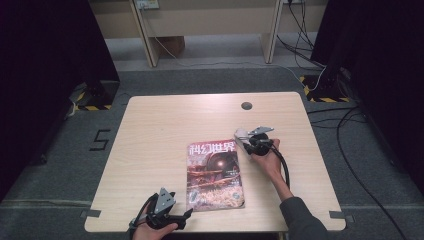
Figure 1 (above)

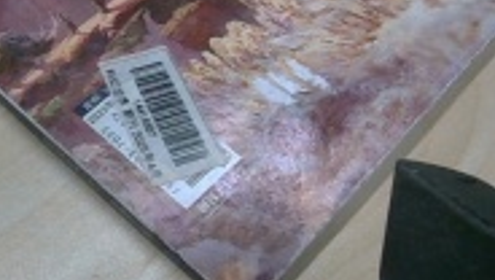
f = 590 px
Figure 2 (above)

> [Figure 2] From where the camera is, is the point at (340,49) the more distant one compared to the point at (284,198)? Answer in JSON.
{"answer": true}
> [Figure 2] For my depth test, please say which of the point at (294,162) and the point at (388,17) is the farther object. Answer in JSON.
{"answer": "point at (388,17)"}
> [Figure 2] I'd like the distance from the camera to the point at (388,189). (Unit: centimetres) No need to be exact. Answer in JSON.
{"answer_cm": 16}
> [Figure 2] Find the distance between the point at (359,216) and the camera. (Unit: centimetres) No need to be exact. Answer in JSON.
{"answer_cm": 15}
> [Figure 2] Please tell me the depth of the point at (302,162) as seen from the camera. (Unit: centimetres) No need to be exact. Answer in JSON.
{"answer_cm": 15}
